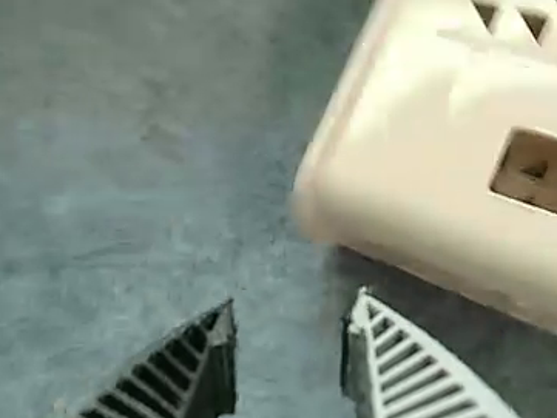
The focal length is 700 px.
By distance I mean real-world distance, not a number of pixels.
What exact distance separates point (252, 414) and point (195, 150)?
11.1 centimetres

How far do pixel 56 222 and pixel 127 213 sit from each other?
0.03m

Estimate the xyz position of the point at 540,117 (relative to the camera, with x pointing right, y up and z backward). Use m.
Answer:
(0.077, 0.027, -0.207)

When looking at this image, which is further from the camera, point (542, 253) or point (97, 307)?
point (97, 307)

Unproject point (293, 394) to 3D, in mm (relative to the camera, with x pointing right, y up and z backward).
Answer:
(6, -69, -259)

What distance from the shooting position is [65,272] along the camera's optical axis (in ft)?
0.96

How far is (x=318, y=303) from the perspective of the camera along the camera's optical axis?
0.27 metres

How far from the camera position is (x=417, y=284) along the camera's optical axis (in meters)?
0.26

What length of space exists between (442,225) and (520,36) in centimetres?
6.6

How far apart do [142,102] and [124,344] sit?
106 millimetres

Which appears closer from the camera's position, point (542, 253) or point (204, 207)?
point (542, 253)

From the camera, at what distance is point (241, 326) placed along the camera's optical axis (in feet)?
0.89

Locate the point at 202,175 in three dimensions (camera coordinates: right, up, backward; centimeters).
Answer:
(-3.2, 1.4, -29.2)

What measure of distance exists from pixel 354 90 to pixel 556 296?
8.6 centimetres

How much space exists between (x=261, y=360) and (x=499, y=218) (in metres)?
0.11

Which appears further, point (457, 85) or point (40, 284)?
point (40, 284)

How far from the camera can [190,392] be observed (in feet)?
0.35

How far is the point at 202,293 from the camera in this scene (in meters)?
0.28

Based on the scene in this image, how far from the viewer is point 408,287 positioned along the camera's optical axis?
0.856ft

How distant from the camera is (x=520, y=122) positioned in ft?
0.68

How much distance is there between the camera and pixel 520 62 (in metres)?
0.21
